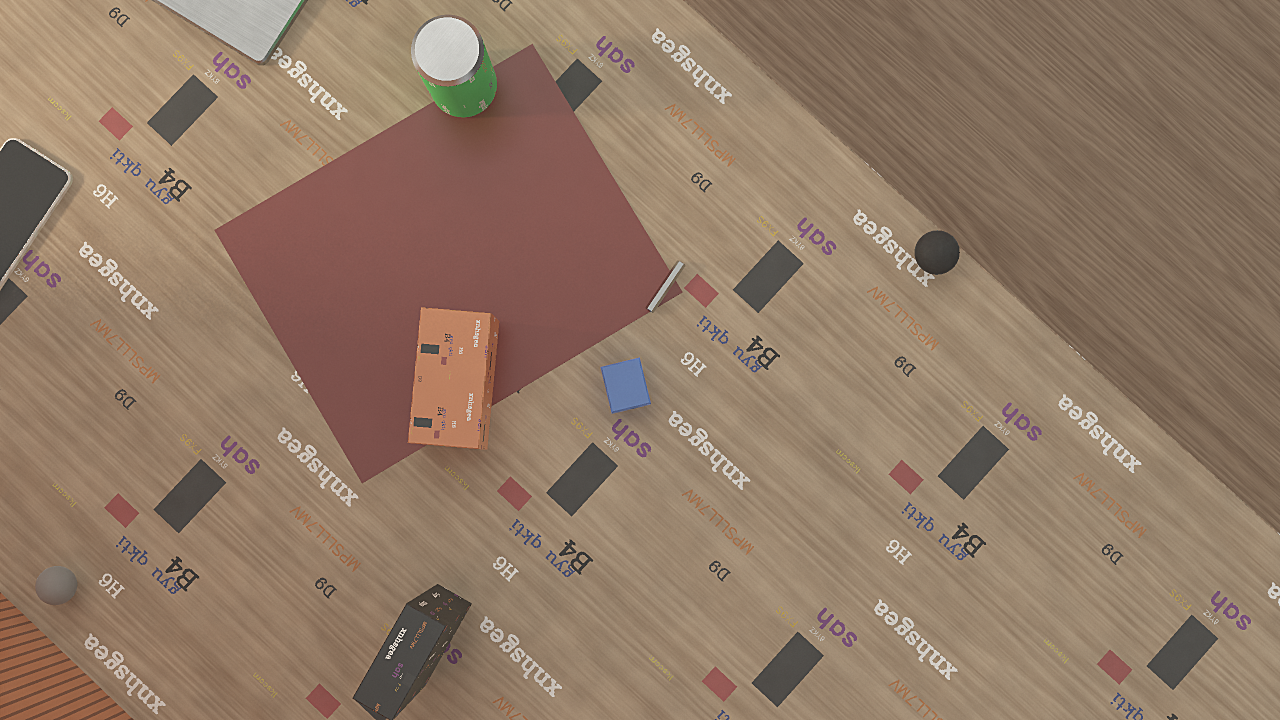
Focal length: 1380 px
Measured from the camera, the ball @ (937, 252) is one hundred thirty-one centimetres away.
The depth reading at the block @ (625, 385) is one hundred thirty-two centimetres.
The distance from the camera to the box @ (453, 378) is one hundred twenty-seven centimetres.
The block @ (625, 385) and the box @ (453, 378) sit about seventeen centimetres from each other.
